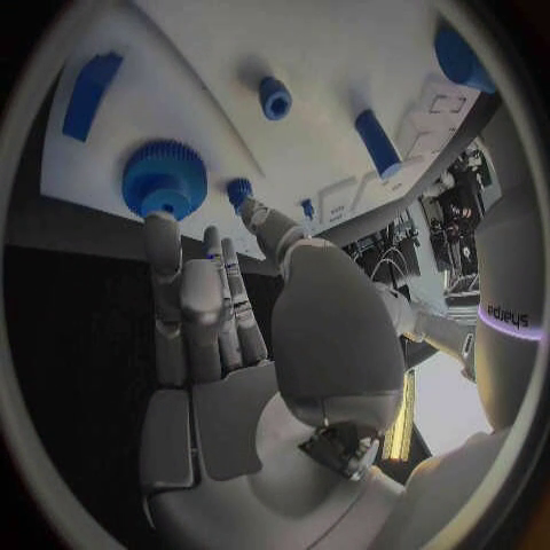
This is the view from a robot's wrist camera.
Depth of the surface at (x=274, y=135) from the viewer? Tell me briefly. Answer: Close to 86 millimeters.
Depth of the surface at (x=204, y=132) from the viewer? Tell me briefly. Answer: Close to 75 millimeters.
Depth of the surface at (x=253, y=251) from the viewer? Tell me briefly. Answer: Close to 309 millimeters.
